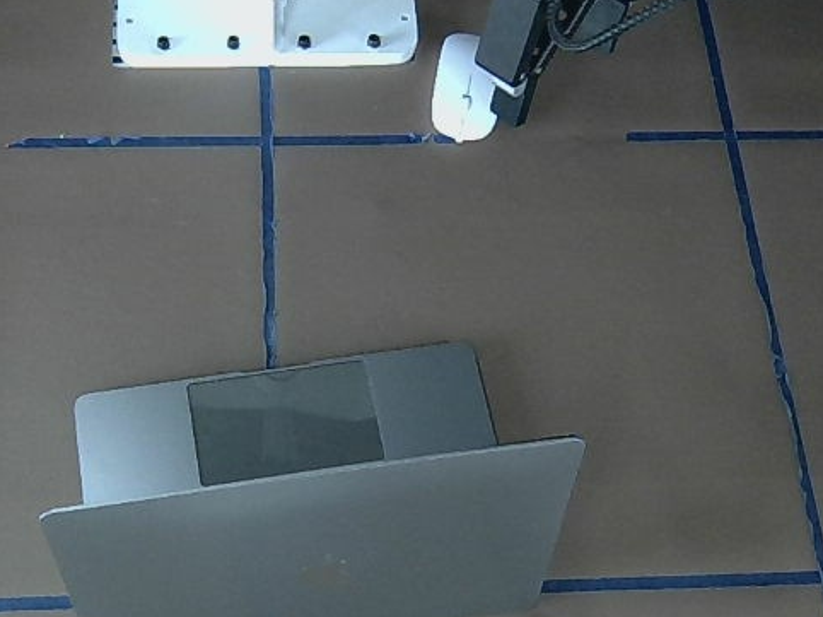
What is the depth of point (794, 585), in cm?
85.5
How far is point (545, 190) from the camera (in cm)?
99.3
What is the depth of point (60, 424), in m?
0.883
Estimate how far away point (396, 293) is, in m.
0.943
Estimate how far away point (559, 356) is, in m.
0.925
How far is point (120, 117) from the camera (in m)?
1.008
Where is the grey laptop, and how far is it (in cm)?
(352, 499), 66.5 cm
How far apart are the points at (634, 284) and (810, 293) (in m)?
0.144
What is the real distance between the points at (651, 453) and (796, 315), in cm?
18.4
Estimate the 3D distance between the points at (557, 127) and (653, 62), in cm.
12.5
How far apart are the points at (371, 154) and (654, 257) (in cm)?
25.2
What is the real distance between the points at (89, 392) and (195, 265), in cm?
13.9
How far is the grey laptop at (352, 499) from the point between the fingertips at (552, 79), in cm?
27.7
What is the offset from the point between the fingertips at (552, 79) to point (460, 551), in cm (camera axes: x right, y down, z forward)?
-5.1, 28.3, 3.9
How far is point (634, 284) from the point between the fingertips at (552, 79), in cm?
29.5
